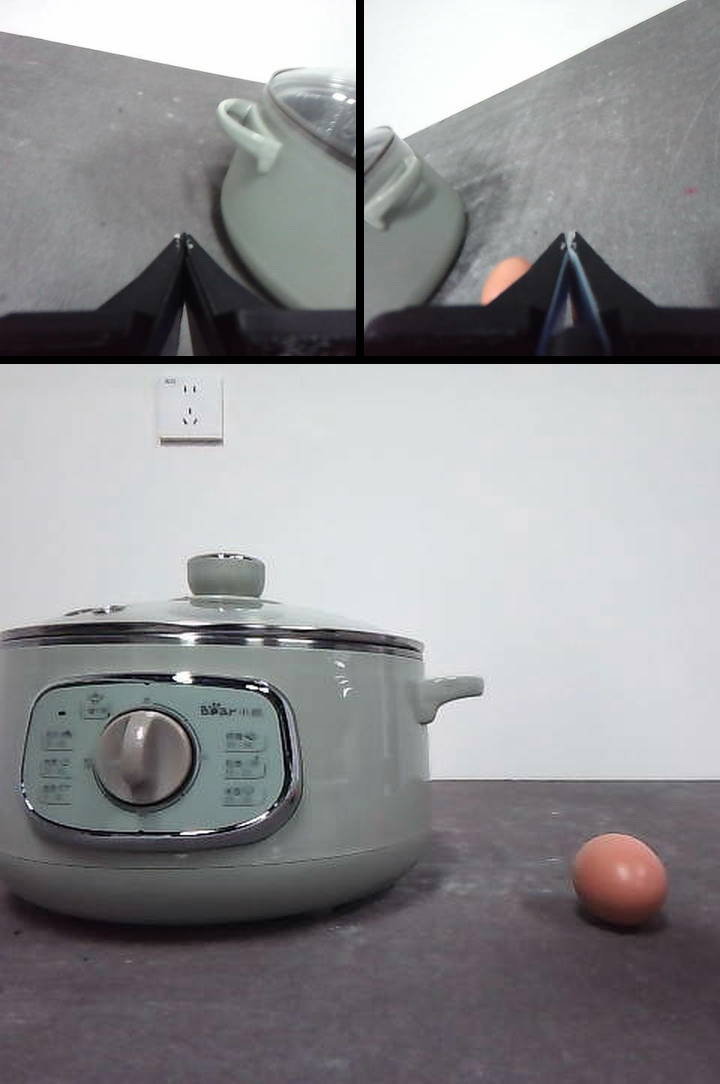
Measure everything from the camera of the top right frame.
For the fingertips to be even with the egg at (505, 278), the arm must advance 5 centimetres.
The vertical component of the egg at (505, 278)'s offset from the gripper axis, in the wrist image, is 6 centimetres down.
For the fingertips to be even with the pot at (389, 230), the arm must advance 14 centimetres.
